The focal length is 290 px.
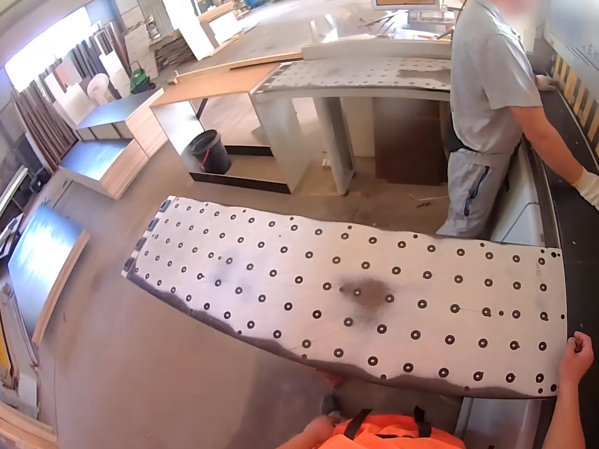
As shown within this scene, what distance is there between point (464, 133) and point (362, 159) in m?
1.25

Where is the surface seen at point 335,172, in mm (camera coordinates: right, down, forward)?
(242, -354, 1902)

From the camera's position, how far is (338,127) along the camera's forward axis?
181.1 cm

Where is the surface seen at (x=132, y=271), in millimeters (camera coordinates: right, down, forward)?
(-640, 184, 935)

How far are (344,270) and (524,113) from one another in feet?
2.18

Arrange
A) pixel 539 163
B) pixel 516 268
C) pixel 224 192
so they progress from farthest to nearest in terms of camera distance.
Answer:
pixel 224 192, pixel 539 163, pixel 516 268

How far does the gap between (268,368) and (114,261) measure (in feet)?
5.80

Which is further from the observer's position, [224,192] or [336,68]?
[224,192]

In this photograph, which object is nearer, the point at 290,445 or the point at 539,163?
the point at 290,445

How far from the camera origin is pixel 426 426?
442 millimetres

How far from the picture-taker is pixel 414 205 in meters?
1.94

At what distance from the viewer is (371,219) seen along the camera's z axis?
1.95 metres

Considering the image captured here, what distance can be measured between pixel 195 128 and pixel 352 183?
1.67 meters

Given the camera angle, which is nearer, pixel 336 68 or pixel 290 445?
pixel 290 445

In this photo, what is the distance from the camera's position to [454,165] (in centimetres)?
101.3

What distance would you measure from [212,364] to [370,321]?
5.111 ft

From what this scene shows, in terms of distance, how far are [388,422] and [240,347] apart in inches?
53.56

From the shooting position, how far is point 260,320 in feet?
2.26

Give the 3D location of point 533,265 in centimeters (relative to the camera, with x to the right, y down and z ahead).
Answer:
(57.7, 11.9, 52.8)

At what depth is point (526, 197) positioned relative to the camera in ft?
2.62

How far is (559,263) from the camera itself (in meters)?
0.50

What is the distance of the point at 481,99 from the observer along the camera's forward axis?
2.165 ft

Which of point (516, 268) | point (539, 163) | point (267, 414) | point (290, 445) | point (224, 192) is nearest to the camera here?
point (290, 445)
